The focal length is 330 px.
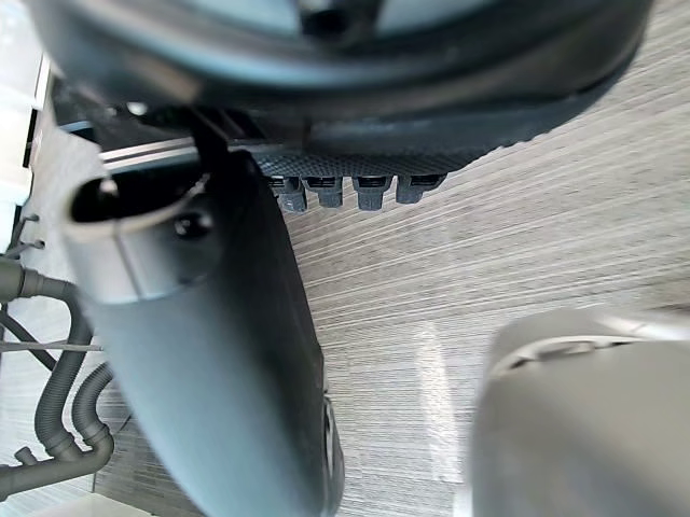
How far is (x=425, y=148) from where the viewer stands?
0.07 m

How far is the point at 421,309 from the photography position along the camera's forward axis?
2.272 ft

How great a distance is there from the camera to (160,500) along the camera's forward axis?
1041 millimetres

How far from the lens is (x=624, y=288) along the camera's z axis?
51.0 centimetres

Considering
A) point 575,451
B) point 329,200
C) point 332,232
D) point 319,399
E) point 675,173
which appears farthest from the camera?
point 332,232

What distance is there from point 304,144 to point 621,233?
643 mm

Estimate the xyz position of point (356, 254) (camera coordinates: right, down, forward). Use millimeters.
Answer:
(18, -21, 811)

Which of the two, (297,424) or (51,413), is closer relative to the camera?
(297,424)

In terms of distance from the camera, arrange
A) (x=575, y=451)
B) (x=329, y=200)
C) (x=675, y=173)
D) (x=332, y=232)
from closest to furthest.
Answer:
(x=329, y=200)
(x=575, y=451)
(x=675, y=173)
(x=332, y=232)

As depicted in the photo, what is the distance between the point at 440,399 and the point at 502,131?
66.7 cm

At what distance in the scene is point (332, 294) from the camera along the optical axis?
0.83 m

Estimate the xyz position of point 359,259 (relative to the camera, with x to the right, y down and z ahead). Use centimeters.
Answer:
(2.6, -1.0, 80.2)

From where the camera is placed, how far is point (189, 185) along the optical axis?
2.07 inches

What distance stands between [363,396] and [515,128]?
75.1 centimetres

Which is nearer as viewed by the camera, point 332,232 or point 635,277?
point 635,277

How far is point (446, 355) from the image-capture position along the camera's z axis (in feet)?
2.12

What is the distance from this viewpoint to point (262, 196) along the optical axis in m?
0.06

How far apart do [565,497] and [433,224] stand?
0.59 m

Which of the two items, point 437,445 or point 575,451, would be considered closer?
point 575,451

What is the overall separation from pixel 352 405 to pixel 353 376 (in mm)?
64

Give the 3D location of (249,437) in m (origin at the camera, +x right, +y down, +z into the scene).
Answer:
(-0.018, 0.031, 0.058)

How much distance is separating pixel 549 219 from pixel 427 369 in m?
0.37

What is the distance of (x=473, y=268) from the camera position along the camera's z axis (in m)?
0.64
